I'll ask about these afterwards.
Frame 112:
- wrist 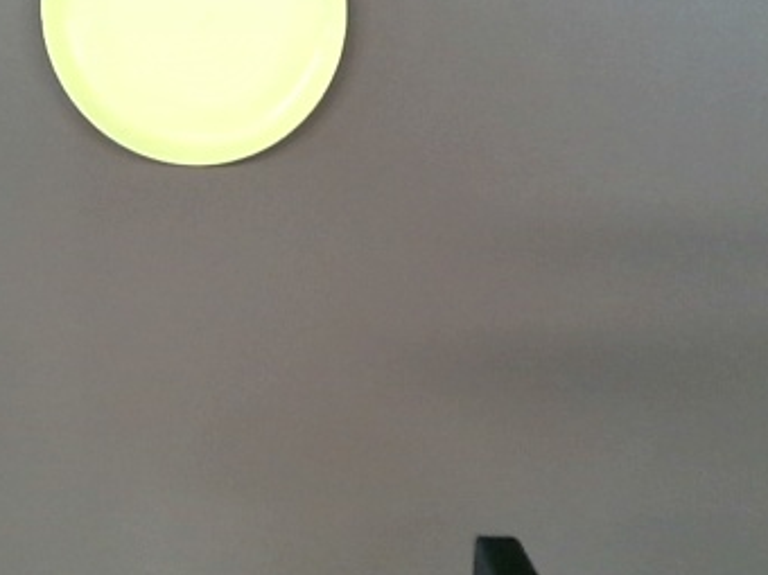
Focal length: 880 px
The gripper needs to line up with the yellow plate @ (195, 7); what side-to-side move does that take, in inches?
left 1.6
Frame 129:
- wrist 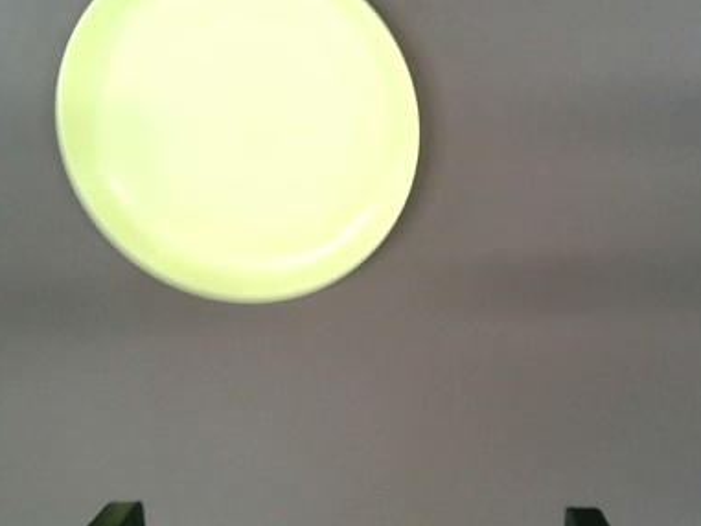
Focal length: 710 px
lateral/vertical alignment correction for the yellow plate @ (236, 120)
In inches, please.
left 3.1, up 4.4
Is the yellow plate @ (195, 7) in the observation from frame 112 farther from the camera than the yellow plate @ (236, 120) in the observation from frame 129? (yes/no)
yes
